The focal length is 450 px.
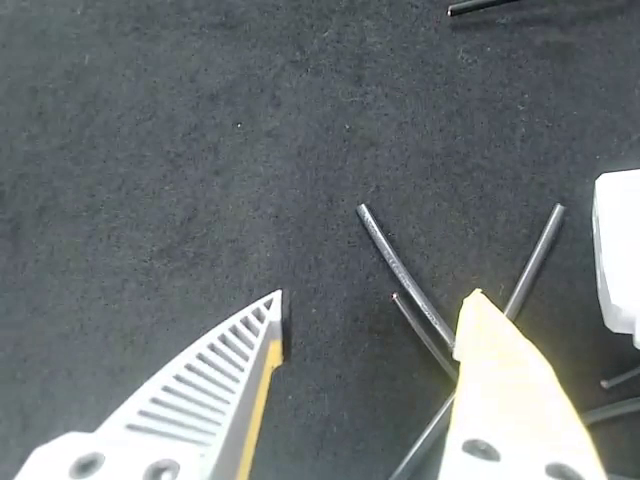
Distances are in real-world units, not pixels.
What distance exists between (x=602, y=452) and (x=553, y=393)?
0.09 meters

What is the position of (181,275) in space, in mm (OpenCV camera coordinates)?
(-50, 16, 177)

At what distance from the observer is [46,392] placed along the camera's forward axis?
0.557ft

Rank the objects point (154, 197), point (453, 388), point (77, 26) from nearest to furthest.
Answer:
1. point (453, 388)
2. point (154, 197)
3. point (77, 26)

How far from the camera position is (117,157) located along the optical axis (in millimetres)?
190

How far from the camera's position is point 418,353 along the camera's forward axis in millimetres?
164

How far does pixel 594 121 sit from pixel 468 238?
0.07 meters

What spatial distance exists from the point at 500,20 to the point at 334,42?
71 millimetres

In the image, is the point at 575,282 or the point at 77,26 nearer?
the point at 575,282

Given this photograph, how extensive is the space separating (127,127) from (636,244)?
190 millimetres

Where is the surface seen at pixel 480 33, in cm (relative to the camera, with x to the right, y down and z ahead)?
(7.3, -8.5, 19.4)

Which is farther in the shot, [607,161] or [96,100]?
[96,100]

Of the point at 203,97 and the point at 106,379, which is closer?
the point at 106,379

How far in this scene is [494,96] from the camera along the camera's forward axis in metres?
0.19

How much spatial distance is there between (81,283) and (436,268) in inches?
5.41

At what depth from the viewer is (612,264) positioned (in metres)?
0.14

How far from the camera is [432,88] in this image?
18.9cm

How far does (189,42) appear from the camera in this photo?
0.20 meters

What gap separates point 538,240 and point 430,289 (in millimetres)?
45

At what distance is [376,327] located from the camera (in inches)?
6.59

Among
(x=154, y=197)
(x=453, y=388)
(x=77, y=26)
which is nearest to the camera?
(x=453, y=388)

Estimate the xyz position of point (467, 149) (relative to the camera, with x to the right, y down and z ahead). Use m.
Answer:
(0.063, -0.034, 0.182)

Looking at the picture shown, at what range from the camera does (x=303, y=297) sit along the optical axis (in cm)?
17.2
